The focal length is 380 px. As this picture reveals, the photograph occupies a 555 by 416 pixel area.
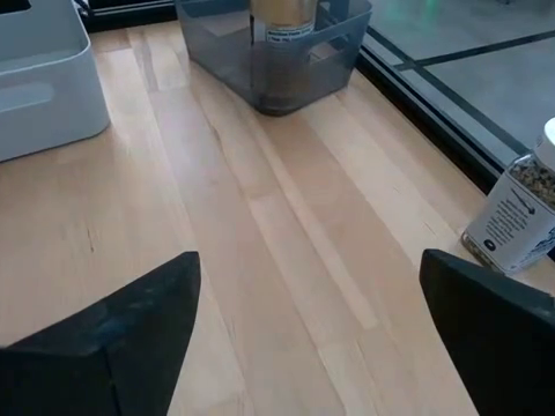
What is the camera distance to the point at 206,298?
25.5 cm

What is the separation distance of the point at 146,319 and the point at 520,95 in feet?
8.094

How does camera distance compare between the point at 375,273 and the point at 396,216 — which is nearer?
the point at 375,273

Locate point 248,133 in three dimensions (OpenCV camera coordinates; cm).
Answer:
(-2.9, -7.3, 36.9)

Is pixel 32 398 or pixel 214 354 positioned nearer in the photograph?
pixel 32 398

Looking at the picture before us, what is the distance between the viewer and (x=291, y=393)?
0.718 feet

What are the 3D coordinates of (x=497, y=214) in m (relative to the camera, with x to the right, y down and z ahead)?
(0.147, 0.004, 0.250)

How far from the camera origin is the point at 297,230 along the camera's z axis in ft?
0.967

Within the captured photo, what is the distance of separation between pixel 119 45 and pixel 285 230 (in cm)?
35.5

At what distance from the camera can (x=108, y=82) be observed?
1.375ft

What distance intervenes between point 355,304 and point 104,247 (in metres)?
0.187

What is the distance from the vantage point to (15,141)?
0.320 metres

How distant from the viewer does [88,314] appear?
6.6 centimetres

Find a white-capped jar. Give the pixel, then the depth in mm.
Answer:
(550, 190), 214 mm

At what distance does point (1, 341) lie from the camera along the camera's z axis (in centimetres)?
23.1

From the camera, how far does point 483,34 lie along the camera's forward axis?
2.518 m

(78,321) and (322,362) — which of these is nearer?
(78,321)

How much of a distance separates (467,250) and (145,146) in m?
0.292
